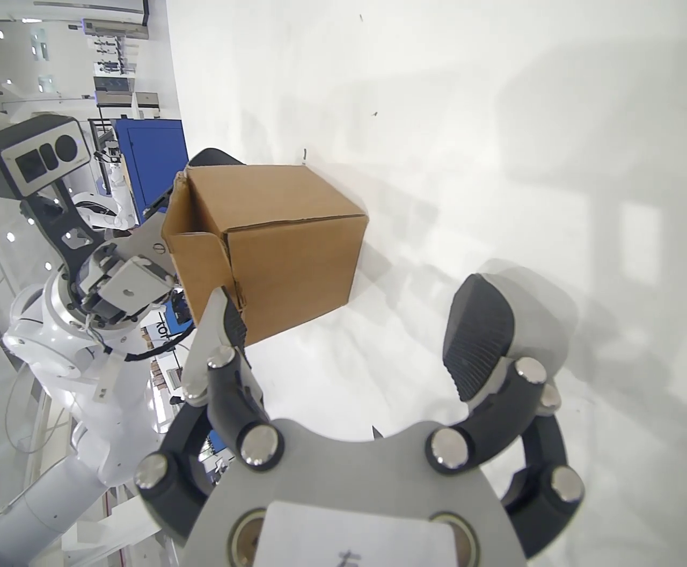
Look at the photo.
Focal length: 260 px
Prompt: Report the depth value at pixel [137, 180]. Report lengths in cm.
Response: Estimated at 91.2 cm.

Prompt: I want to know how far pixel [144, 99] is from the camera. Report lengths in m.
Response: The depth is 3.674 m.

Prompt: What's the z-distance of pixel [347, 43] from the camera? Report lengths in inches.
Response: Roughly 5.4 in.

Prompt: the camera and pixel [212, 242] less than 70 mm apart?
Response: No.

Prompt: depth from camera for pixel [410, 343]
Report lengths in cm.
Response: Depth: 16.0 cm.

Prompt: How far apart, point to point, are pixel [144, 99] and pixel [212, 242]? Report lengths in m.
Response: It comes to 5.478 m.

